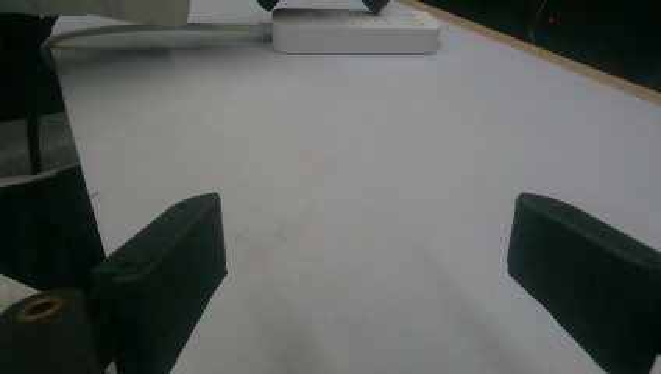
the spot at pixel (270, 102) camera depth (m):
0.310
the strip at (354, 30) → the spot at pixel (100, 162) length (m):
0.290
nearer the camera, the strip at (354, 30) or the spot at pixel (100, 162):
spot at pixel (100, 162)
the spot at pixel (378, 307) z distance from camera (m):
0.169
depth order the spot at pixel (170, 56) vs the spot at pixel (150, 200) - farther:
spot at pixel (170, 56)
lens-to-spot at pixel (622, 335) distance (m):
0.067
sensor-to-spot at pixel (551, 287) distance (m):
0.084
